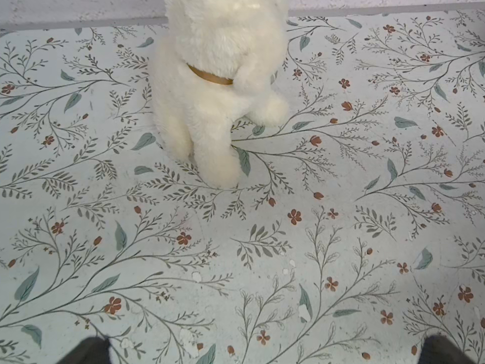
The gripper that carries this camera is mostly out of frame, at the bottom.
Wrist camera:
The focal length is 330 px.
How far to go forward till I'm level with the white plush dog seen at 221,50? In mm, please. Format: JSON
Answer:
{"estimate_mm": 218}
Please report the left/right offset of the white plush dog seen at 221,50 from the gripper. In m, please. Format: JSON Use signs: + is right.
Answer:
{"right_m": -0.042}
